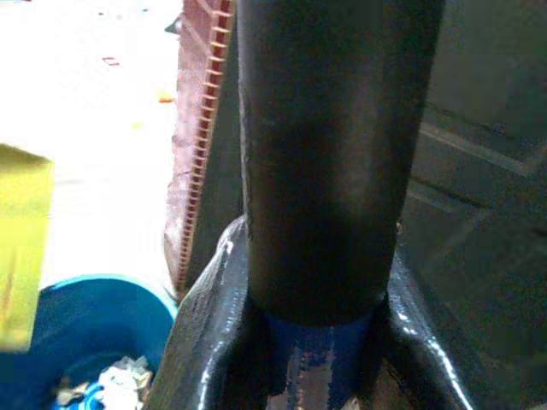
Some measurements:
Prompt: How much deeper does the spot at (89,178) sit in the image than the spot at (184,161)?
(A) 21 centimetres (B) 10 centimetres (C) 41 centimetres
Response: (C) 41 centimetres

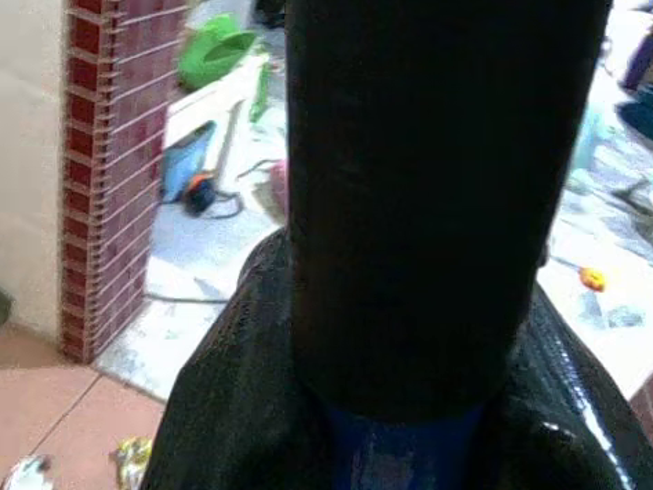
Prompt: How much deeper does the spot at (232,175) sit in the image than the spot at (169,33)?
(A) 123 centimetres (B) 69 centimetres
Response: (B) 69 centimetres

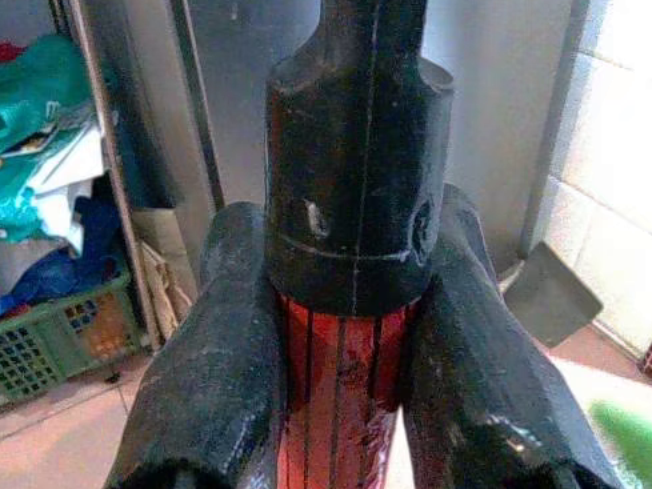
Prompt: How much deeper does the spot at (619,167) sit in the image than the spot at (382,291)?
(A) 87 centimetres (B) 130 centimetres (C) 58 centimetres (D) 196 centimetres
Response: (A) 87 centimetres

